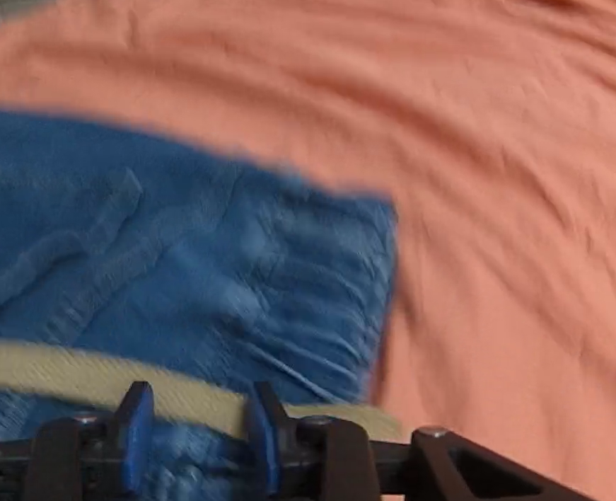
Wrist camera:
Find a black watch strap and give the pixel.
I can't tell, because I don't see any black watch strap.

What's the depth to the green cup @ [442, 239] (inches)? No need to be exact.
I can't see the green cup here.

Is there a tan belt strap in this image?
Yes

